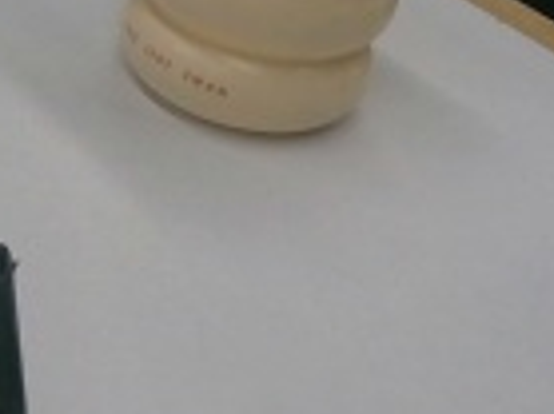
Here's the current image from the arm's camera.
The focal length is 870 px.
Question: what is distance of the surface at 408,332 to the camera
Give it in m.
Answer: 0.27 m

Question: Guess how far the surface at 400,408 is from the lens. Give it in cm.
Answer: 24 cm

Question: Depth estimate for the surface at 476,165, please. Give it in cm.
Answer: 36 cm

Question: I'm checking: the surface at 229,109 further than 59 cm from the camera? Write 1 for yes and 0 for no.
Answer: 0

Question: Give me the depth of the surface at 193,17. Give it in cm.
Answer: 31 cm

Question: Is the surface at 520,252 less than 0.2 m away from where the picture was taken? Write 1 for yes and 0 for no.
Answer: 0

